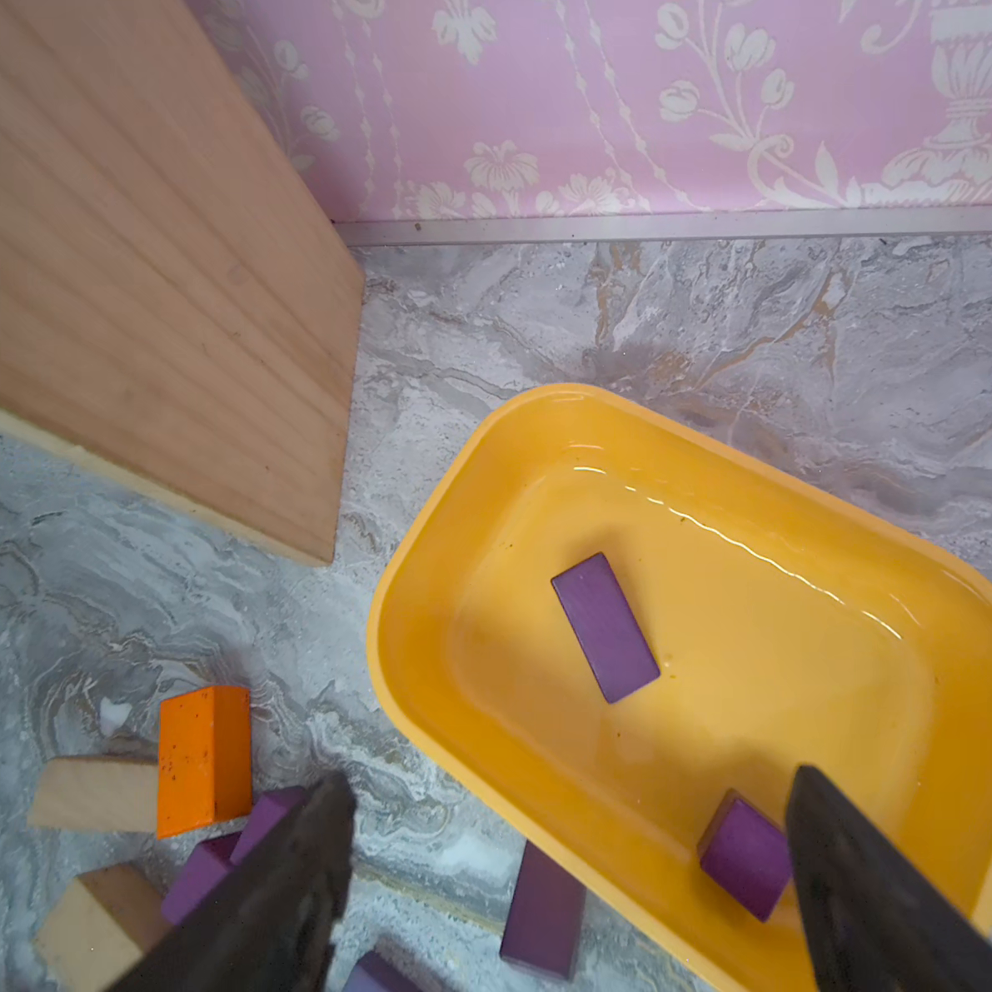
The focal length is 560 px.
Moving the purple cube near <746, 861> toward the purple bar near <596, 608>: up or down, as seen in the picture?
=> up
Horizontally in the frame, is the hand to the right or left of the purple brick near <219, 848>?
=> right
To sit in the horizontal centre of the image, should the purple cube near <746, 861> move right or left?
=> left
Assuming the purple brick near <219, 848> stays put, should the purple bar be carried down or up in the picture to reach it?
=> down
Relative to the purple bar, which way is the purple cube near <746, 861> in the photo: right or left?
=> right
